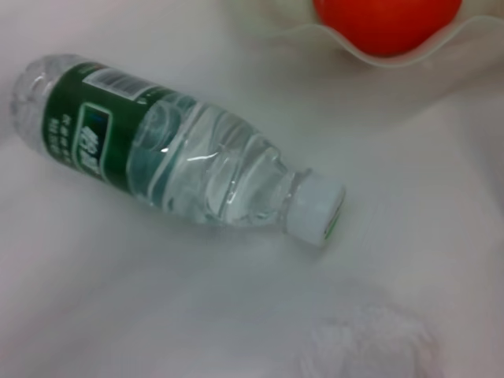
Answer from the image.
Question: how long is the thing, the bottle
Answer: ~17.7 centimeters

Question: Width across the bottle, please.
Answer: ~5.6 centimeters

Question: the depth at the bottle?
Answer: ~22.4 centimeters

